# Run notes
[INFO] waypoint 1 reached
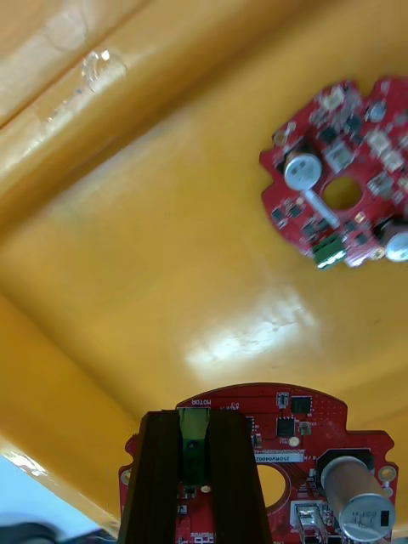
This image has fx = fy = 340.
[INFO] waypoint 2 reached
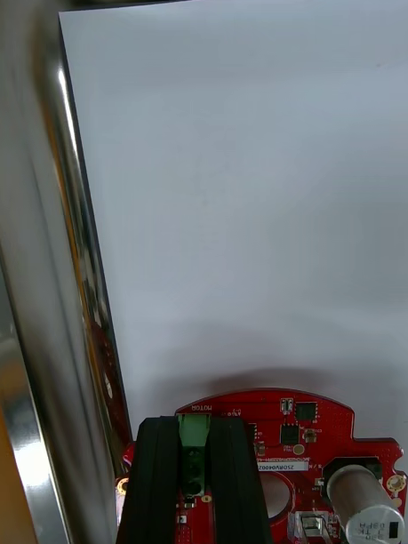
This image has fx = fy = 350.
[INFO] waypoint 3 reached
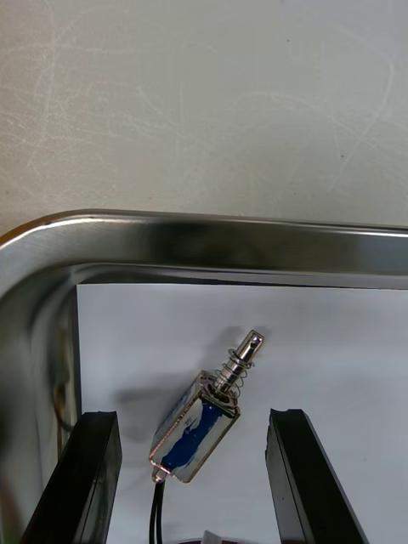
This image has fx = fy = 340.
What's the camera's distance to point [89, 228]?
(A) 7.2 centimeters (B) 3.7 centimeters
A
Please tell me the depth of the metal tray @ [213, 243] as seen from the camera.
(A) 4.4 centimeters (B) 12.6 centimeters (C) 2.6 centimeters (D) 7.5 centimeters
D
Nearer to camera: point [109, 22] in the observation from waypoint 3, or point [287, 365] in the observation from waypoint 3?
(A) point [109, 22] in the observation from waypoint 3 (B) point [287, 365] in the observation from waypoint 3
A
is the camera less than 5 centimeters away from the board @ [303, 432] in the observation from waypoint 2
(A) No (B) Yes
A
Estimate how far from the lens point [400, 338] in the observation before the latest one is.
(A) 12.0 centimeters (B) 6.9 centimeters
A
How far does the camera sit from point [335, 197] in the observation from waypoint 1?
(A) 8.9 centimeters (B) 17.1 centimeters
B
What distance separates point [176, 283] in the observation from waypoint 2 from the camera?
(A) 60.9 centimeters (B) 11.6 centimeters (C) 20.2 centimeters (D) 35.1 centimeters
B
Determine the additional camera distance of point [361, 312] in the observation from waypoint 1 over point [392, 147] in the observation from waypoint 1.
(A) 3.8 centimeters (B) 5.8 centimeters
B
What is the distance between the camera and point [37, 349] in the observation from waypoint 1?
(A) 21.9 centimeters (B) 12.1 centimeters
A
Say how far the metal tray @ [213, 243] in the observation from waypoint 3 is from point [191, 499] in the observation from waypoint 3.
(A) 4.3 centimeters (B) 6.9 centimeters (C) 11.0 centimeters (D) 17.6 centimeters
C
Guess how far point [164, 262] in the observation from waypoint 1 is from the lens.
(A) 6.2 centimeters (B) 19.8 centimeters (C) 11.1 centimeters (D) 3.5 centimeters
B
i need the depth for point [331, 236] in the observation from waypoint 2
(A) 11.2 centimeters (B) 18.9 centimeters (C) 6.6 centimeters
A
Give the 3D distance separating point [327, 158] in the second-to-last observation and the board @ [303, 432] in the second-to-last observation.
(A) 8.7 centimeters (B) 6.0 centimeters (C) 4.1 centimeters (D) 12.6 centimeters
A
